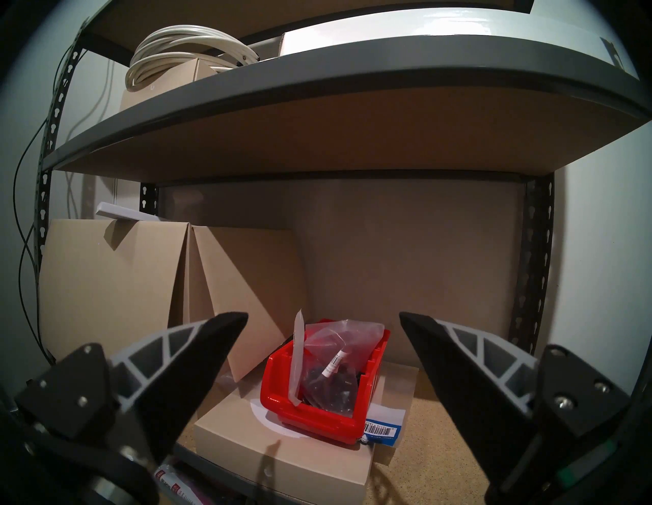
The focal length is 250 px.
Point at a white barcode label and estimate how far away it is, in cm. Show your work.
Pixel: (331, 369)
Edge pixels: (325, 377), (345, 352)
Size in pixels = sqrt((345 - 325)^2 + (377 - 352)^2) = 32 px
Actual size ≈ 3.1 cm
Depth = focal length * actual size / size in pixels = 250 * 3.1 / 32 = 24.2 cm
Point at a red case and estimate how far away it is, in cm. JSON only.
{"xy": [336, 426], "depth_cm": 20.2}
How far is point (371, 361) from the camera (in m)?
0.252
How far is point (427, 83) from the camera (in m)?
0.147
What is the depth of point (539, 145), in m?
0.231
